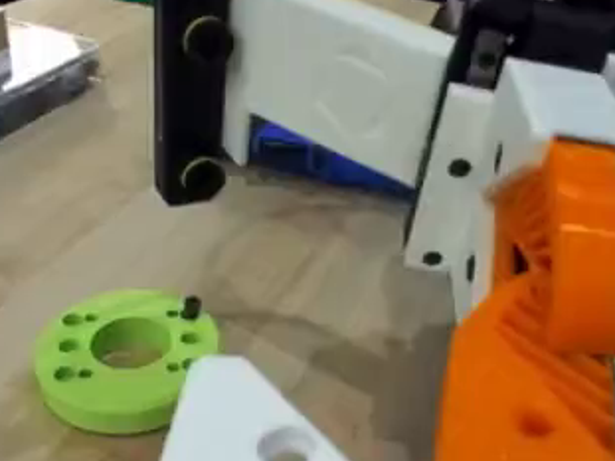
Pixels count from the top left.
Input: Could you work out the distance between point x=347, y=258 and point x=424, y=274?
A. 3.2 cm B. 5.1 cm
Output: B
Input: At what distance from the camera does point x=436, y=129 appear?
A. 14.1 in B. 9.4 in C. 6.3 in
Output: B
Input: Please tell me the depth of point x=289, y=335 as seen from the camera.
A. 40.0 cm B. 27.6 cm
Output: A
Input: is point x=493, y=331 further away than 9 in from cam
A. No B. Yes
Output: A
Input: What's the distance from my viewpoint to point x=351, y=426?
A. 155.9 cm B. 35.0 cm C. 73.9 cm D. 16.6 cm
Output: B
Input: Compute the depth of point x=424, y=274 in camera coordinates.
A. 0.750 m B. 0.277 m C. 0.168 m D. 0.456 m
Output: D
